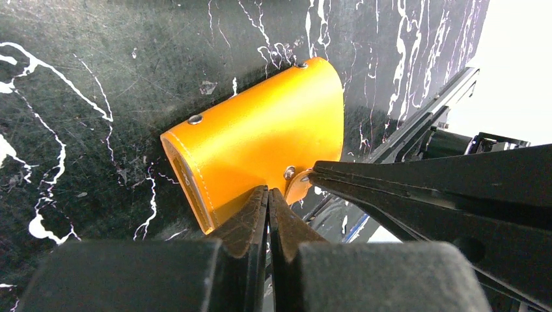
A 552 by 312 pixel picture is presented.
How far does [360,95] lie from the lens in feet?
0.83

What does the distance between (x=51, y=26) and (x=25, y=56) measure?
0.039 ft

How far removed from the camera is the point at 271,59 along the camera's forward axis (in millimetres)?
161

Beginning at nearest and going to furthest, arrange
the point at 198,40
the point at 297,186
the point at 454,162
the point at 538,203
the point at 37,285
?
the point at 37,285, the point at 538,203, the point at 454,162, the point at 198,40, the point at 297,186

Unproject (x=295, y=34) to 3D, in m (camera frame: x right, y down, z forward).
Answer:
(0.015, -0.075, 0.169)

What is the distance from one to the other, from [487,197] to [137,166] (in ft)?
0.44

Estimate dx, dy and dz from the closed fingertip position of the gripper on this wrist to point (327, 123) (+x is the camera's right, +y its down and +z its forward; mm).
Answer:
(35, -39, 16)

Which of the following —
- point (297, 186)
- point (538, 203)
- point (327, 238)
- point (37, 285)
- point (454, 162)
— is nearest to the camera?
point (37, 285)

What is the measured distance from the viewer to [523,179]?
8.5 cm

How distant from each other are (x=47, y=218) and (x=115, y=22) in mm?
77

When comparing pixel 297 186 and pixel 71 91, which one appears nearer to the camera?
pixel 71 91

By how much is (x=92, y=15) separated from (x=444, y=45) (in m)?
0.44

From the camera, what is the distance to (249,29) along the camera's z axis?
144 millimetres

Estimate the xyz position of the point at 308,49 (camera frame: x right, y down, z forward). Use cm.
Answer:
(2.5, -7.1, 18.2)

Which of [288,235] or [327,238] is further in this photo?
[327,238]

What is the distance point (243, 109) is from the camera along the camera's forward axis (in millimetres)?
132

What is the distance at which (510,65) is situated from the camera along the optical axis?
552mm

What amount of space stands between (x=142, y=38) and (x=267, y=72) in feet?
0.24

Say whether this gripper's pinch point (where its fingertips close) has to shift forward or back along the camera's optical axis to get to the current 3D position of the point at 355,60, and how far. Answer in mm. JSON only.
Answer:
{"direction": "forward", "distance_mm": 80}

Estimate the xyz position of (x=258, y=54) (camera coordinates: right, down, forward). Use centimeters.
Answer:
(-0.7, -5.7, 15.3)

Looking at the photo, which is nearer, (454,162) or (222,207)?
(454,162)

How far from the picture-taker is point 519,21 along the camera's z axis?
1.675 feet

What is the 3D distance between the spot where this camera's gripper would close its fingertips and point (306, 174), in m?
0.03

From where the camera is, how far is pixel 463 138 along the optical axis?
0.41m

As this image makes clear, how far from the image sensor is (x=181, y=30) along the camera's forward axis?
118 mm

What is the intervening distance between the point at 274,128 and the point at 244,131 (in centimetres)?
1.8

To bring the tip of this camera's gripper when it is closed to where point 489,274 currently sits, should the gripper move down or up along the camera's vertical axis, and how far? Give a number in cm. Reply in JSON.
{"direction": "down", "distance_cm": 1.8}
